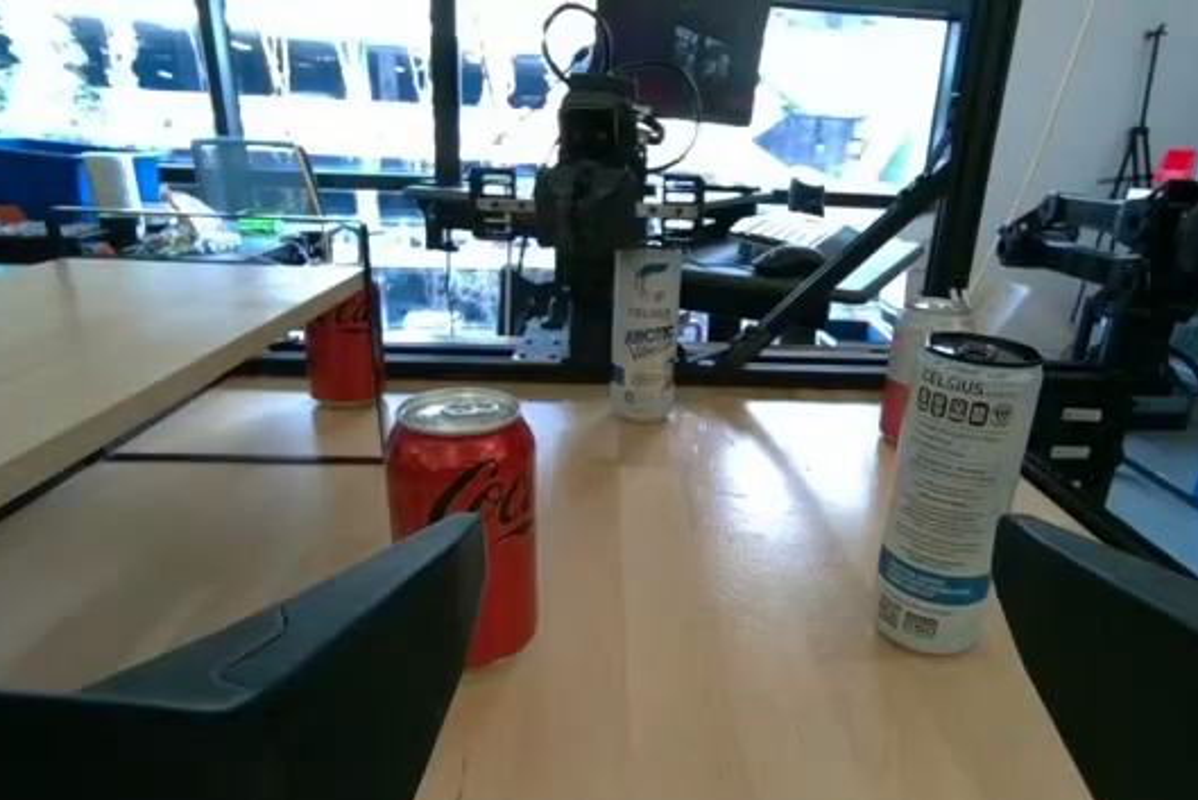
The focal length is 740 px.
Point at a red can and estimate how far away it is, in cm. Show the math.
Pixel: (340, 352)
Edge pixels: (306, 355), (376, 348)
Size in the image = sqrt((376 - 306)^2 + (355 - 348)^2) = 70 px
Actual size ≈ 6.1 cm
Distance = focal length * actual size / size in the image = 740 * 6.1 / 70 = 64.5 cm
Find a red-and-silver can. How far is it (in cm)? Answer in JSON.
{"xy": [929, 307], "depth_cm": 60.9}
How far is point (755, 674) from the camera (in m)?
0.353
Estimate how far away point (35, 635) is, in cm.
34.8
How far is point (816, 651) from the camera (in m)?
0.372
